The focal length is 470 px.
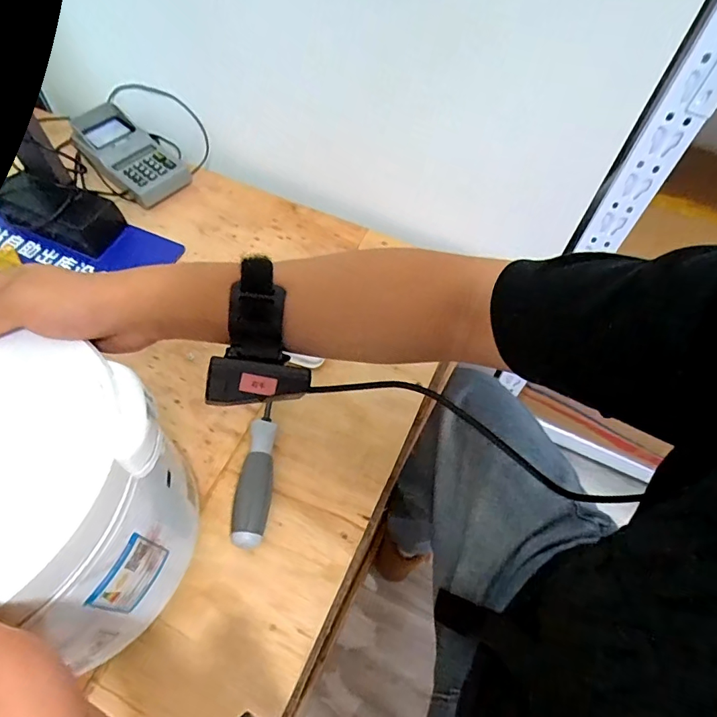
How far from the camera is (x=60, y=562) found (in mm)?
242

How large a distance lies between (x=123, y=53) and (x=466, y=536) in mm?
744

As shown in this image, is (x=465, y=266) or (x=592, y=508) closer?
(x=465, y=266)

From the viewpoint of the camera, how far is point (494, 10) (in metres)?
0.344

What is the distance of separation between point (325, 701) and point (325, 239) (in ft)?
2.740

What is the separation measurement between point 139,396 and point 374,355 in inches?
6.15

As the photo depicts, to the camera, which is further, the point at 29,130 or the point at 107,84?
the point at 107,84

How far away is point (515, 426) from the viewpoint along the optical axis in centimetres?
61.0

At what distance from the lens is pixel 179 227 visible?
0.626 metres

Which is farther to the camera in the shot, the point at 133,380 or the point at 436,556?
the point at 436,556

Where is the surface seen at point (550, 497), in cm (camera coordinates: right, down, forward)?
(21.5, 15.6, 52.8)

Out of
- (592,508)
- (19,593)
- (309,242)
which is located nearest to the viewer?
(19,593)

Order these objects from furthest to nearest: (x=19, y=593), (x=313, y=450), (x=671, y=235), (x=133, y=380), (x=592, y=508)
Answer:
(x=671, y=235) → (x=592, y=508) → (x=313, y=450) → (x=133, y=380) → (x=19, y=593)

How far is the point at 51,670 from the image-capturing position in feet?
0.654

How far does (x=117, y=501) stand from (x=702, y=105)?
2.139ft

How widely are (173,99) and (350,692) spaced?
3.395 ft

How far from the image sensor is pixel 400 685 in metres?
0.896

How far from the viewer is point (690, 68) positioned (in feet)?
1.538

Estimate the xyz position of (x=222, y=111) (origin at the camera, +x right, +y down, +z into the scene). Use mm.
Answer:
(-178, -324, 620)

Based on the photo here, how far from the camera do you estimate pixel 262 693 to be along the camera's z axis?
14.24 inches

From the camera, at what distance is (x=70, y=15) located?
0.594 m

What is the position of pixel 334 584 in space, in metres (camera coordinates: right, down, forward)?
(-0.020, 0.192, 0.403)

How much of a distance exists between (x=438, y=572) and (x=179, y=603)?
0.301 metres
